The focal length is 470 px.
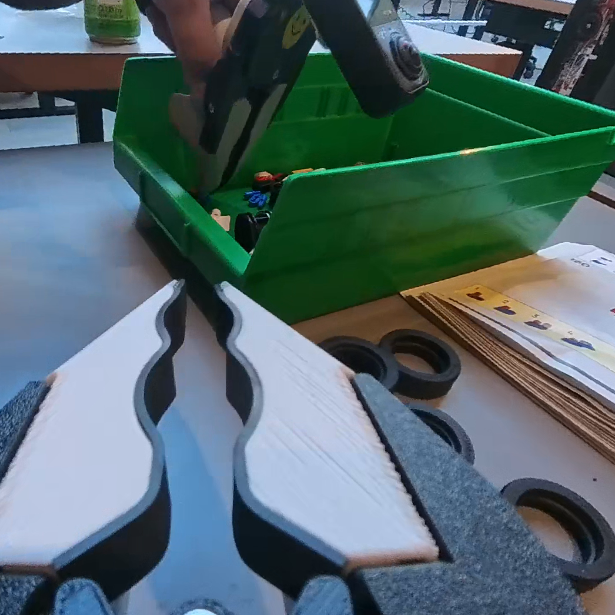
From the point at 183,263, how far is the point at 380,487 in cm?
27.2

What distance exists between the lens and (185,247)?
27.5cm

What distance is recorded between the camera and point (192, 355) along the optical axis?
0.255 m

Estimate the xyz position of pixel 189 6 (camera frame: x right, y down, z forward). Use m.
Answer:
(-0.076, -0.180, 0.288)

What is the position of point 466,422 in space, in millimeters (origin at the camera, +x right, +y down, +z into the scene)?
(74, 61, 262)

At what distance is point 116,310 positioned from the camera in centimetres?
26.9

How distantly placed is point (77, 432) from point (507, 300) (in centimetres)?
30.5

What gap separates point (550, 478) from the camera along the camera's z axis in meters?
0.245

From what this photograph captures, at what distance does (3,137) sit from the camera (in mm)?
2048

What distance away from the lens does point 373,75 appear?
0.269 m

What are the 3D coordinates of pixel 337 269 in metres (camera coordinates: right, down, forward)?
(0.011, -0.019, 0.279)

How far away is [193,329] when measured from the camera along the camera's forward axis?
0.892ft

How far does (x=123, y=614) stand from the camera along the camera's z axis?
146 millimetres

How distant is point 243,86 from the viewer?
0.299 m
